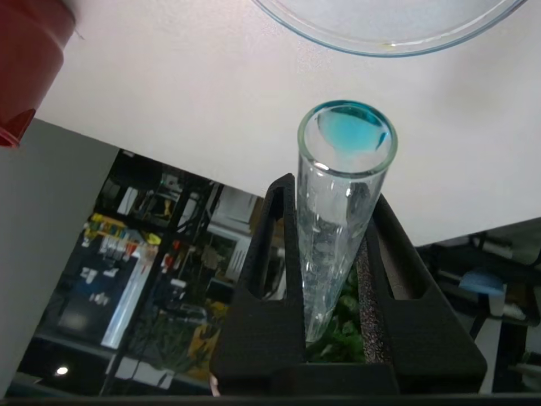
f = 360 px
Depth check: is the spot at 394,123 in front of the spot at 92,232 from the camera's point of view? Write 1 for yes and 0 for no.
1
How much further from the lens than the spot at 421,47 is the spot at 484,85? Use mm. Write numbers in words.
Fifty-eight millimetres
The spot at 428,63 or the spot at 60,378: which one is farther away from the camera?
The spot at 60,378
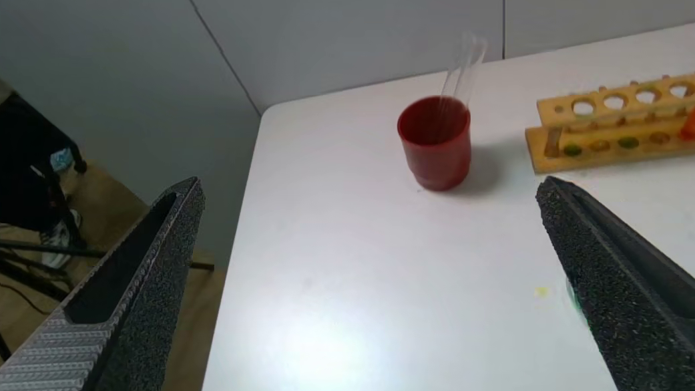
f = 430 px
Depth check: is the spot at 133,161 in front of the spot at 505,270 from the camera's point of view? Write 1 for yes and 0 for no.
0
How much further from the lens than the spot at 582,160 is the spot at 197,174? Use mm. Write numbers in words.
Four hundred thirty-eight millimetres
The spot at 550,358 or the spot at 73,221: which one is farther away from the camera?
The spot at 73,221
